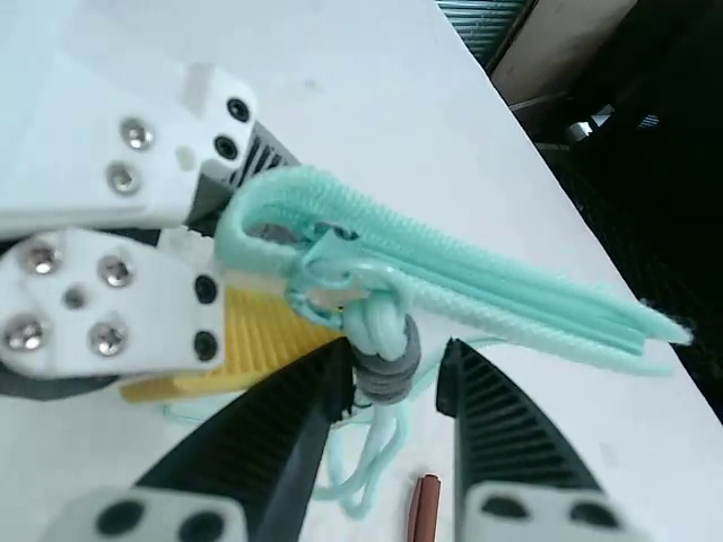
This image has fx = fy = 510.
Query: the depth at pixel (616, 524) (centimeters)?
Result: about 7.3 cm
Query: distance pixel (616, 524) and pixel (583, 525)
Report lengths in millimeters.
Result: about 5 mm
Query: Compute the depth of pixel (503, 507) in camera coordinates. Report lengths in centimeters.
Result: about 7.6 cm
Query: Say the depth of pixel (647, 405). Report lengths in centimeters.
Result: about 37.6 cm
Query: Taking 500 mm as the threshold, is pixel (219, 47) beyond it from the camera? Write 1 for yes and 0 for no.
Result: 0
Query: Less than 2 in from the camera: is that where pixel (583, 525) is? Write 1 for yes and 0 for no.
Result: 0
